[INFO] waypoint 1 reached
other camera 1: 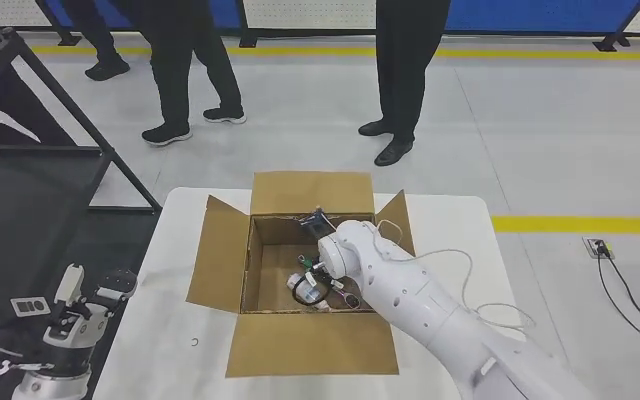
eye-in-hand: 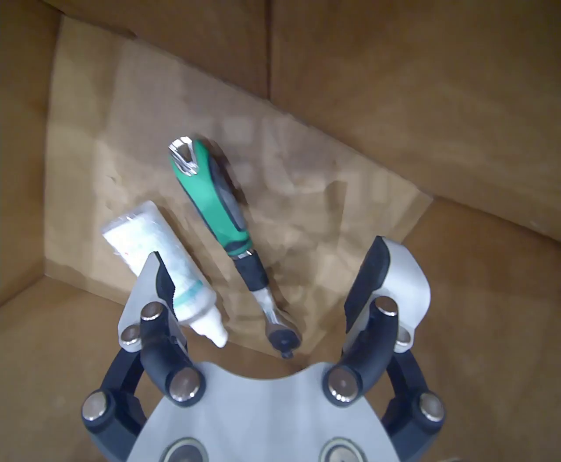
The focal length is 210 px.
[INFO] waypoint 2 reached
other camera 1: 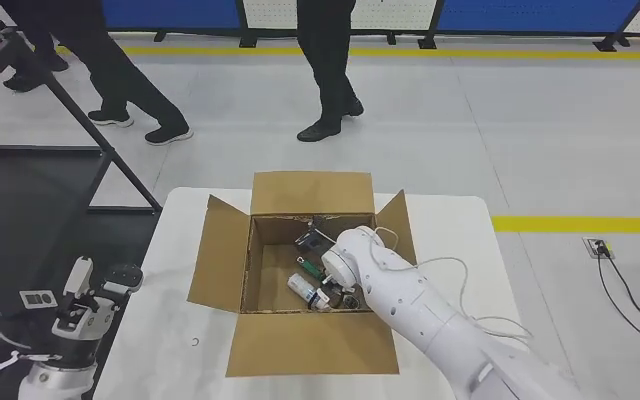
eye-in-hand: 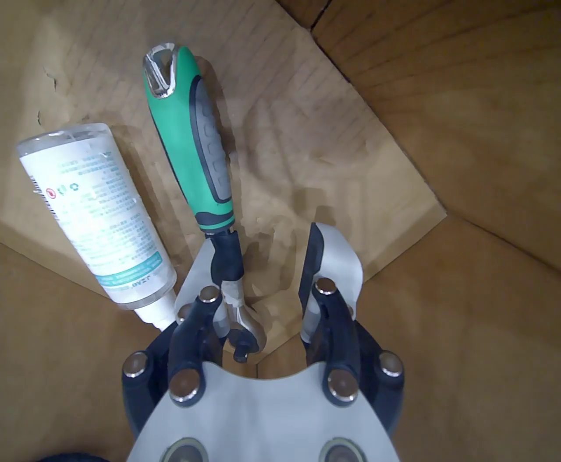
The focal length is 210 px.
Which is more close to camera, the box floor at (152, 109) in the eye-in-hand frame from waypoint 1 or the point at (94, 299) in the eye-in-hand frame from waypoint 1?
the box floor at (152, 109) in the eye-in-hand frame from waypoint 1

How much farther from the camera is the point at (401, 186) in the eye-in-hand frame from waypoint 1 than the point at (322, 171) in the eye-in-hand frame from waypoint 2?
0.034 m

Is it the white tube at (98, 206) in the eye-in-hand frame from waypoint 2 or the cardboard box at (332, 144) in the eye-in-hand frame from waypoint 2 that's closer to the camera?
the white tube

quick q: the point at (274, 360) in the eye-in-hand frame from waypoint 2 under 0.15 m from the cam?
no

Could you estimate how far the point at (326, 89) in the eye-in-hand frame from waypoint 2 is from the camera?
approx. 0.104 m

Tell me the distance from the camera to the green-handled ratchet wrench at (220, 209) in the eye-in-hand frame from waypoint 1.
approx. 0.141 m

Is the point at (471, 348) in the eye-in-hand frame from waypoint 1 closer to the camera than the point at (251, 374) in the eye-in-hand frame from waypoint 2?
yes

